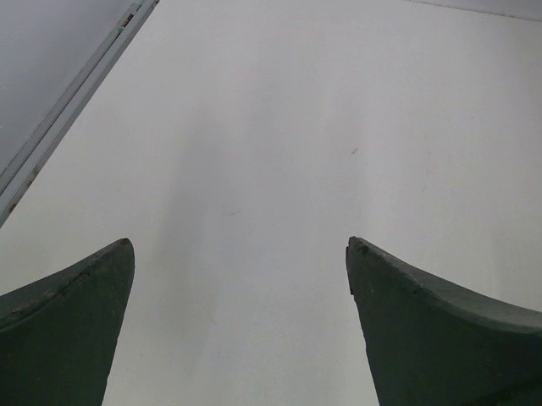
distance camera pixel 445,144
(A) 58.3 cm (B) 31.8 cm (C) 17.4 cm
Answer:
B
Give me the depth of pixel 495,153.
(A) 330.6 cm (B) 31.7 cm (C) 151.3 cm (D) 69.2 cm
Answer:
B
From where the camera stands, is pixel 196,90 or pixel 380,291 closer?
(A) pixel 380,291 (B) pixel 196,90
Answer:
A
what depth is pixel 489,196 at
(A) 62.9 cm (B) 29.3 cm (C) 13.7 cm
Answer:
B
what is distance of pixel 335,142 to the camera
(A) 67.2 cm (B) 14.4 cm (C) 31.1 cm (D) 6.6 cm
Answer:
C
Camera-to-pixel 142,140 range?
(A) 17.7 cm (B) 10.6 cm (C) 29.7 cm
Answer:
C
